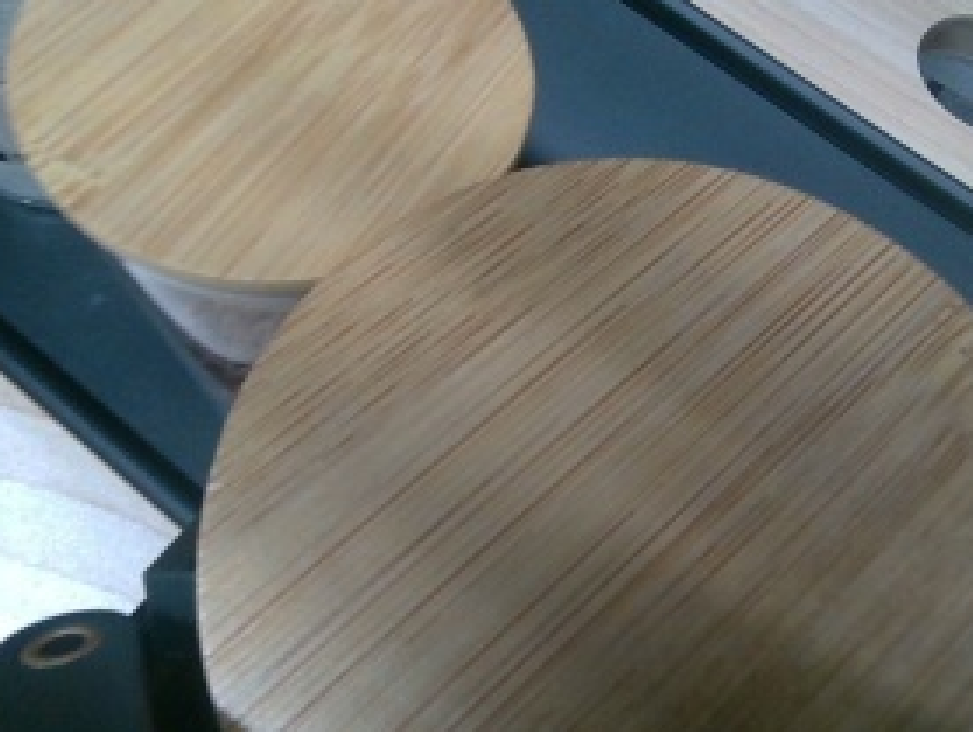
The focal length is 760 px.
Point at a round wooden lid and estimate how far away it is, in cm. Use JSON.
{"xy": [243, 127], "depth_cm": 9.7}
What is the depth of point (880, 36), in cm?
25.0
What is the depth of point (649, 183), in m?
0.060
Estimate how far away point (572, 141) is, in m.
0.211
